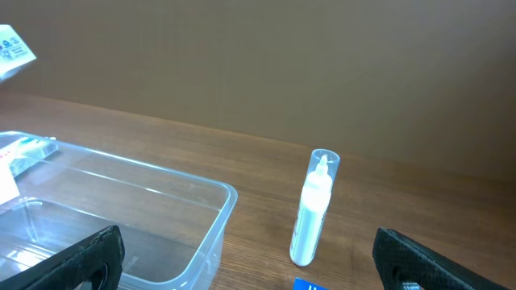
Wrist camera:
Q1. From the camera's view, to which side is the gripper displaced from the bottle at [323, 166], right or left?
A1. left

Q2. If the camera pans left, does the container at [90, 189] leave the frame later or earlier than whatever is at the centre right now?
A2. later

